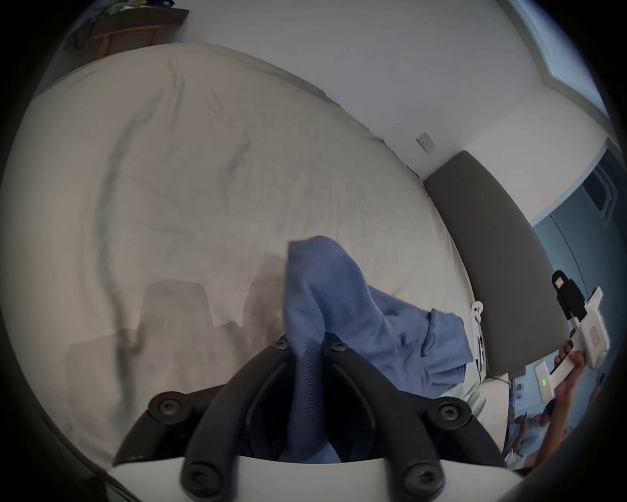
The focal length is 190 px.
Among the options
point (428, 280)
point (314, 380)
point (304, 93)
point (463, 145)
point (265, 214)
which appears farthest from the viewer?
point (463, 145)

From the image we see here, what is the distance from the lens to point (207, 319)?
0.117 meters

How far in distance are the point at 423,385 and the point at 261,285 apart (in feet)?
0.887

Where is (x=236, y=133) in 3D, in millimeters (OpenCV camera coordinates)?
(-118, -182, 232)

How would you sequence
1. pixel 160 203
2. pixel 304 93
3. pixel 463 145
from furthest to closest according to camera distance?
pixel 463 145 → pixel 304 93 → pixel 160 203

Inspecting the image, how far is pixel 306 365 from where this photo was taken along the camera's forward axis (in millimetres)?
84

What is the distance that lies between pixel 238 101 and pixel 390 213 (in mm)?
434

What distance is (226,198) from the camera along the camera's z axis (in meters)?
0.174

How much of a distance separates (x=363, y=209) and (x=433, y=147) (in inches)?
53.94

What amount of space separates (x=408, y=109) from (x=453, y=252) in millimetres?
1001

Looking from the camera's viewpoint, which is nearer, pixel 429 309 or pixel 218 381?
pixel 218 381

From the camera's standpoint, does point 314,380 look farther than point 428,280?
No

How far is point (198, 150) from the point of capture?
6.94 inches

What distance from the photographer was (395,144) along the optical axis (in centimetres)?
116.4

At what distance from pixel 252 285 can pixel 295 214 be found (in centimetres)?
10.7

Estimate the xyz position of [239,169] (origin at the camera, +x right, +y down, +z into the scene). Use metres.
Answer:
(-0.091, -0.101, 0.202)

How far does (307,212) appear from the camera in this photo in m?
0.238

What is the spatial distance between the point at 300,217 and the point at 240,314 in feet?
0.444

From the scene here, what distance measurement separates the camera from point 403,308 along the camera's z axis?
238 millimetres

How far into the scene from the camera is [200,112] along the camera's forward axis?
0.206 metres

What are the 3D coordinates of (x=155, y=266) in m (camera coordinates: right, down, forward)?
(-0.121, 0.011, 0.108)

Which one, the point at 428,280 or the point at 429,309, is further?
the point at 428,280

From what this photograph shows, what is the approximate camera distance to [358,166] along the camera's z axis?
45.6cm
